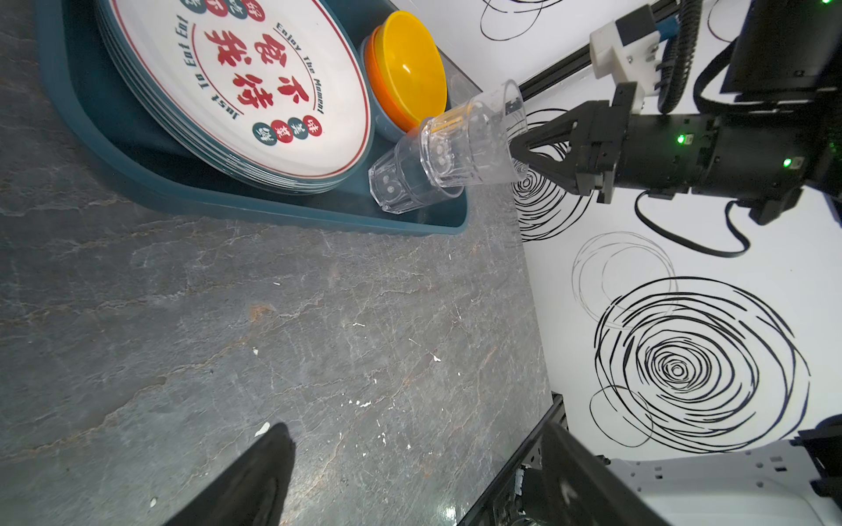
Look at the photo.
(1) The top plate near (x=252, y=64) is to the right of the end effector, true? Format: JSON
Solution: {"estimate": false}
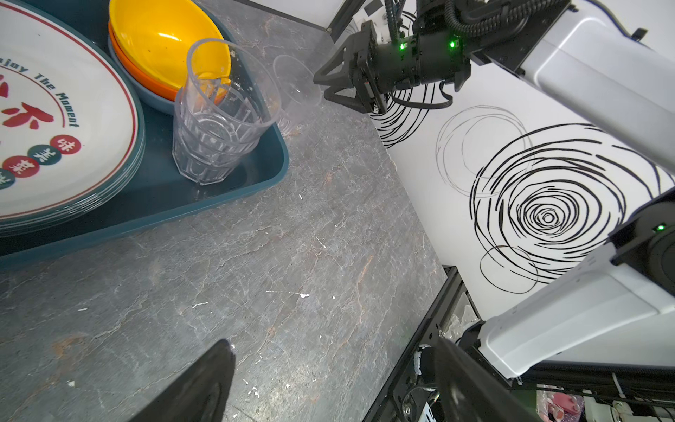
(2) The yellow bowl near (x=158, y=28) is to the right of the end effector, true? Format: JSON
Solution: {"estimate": false}
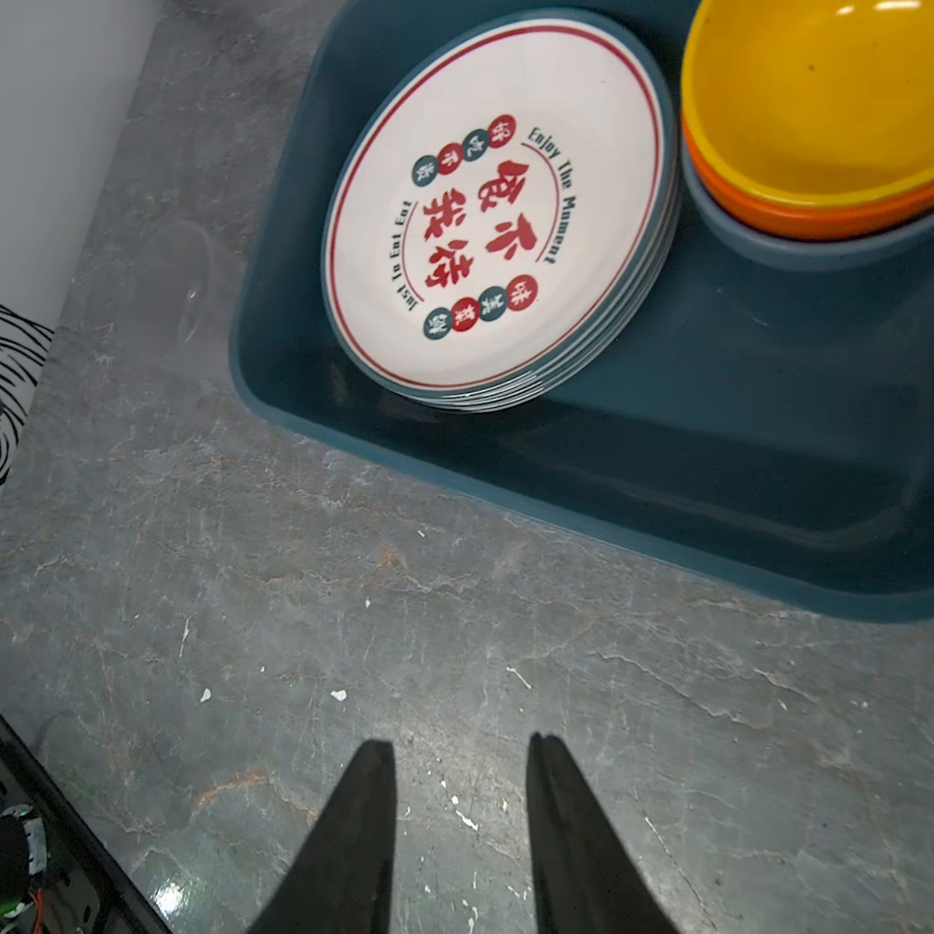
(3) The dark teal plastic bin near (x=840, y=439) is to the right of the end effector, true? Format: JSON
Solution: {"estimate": true}
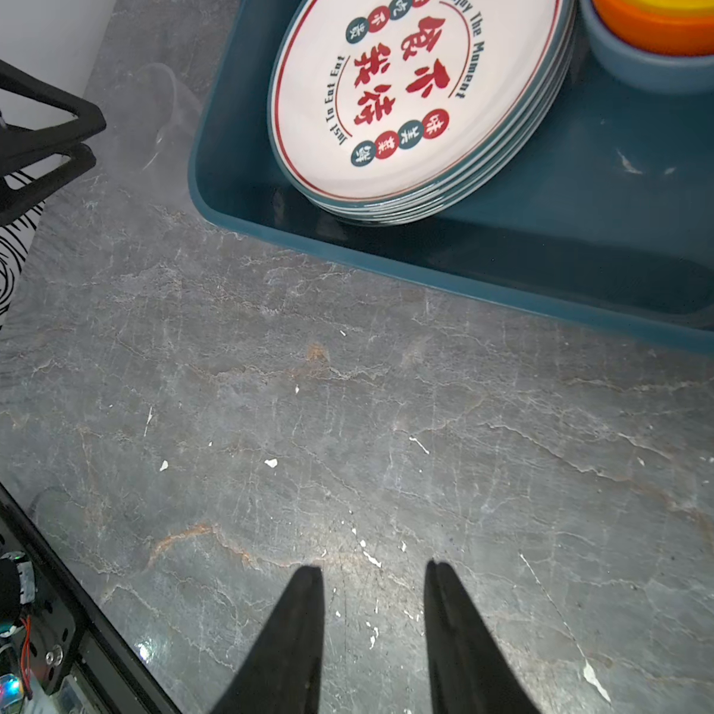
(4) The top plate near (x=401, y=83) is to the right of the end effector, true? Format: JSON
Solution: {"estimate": true}
